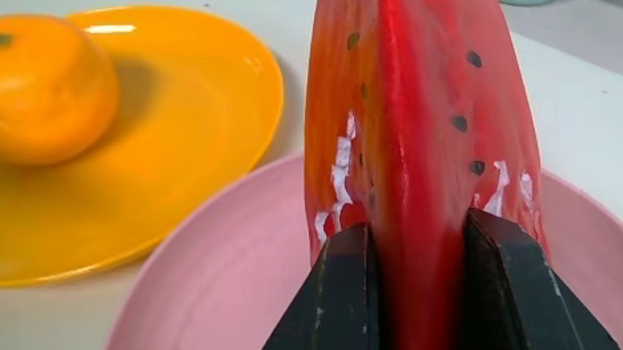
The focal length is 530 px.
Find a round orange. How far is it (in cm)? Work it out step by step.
Position in the image: (31, 85)
Opposite edges: (32, 15), (32, 164)
Size in pixels = 164 - 15 = 149 px
Actual size: about 7.2 cm
Depth = focal length * actual size / size in pixels = 530 * 7.2 / 149 = 25.6 cm
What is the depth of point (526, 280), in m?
0.068
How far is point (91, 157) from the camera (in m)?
0.263
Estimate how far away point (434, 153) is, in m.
0.077
